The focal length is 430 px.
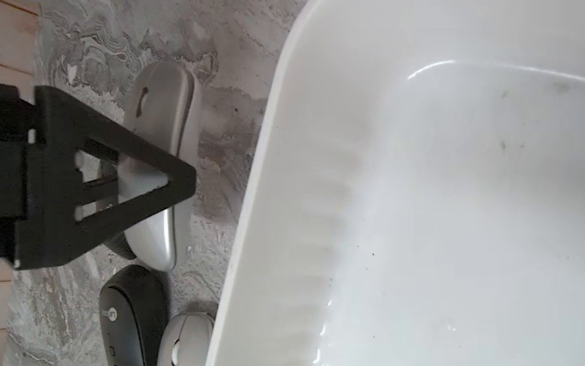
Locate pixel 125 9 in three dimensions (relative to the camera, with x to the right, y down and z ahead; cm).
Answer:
(-13.5, -13.2, 41.9)

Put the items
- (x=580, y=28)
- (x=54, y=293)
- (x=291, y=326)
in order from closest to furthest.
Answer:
(x=580, y=28)
(x=291, y=326)
(x=54, y=293)

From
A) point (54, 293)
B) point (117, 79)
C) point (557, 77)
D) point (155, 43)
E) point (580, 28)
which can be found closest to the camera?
point (580, 28)

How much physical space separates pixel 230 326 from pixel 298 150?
0.08 m

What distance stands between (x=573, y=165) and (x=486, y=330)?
0.07 meters

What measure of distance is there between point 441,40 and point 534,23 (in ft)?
0.14

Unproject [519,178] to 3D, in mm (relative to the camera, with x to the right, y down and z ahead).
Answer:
(95, -2, 169)

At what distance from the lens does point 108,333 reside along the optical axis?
0.34 meters

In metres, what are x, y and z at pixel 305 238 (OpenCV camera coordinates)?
(0.007, 0.026, 0.211)

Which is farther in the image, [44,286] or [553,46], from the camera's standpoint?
[44,286]

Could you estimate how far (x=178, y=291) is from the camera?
333mm

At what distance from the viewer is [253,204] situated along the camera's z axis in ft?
0.61

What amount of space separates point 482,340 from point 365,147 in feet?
0.34

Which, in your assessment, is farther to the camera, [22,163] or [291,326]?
[291,326]

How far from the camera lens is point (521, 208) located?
6.57 inches

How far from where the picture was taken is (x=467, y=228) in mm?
183

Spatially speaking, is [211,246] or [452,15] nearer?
[452,15]

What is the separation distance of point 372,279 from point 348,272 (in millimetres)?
14

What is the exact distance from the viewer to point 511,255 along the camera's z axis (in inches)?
6.59

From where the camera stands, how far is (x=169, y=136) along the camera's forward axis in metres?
0.24

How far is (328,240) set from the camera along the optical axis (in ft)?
0.73

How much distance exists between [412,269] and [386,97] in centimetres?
7.8

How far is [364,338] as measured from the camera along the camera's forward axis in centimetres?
21.3
